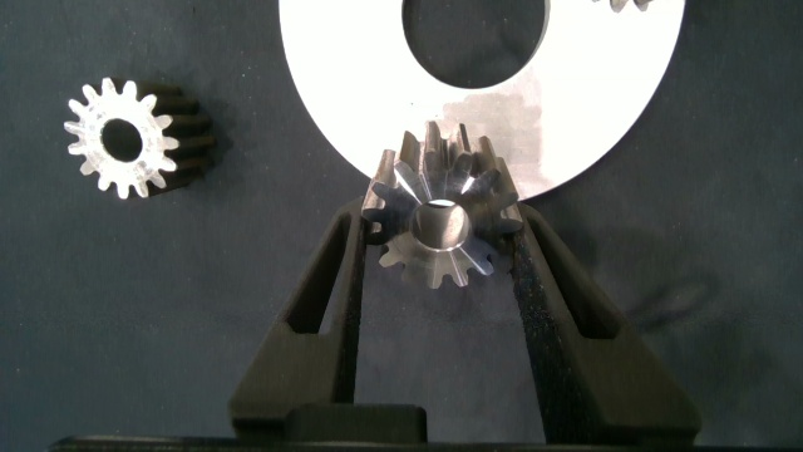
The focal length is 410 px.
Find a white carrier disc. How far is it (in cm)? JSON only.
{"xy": [351, 75], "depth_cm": 15.0}
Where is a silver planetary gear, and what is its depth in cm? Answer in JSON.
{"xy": [438, 220], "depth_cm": 11.4}
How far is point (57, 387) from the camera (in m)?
0.206
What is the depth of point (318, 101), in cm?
15.3
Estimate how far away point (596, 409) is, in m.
0.065
